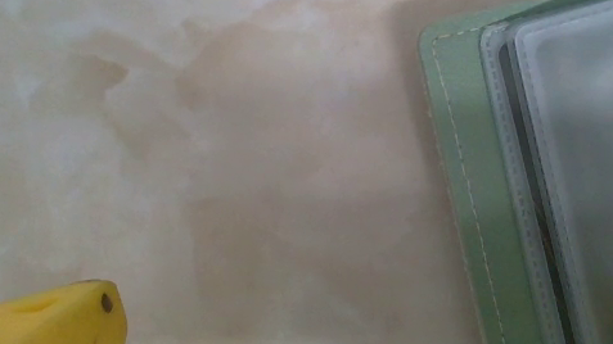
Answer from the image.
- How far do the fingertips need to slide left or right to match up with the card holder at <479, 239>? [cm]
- It's 2.2 cm right.
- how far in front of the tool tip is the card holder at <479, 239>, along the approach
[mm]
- Something like 14 mm.
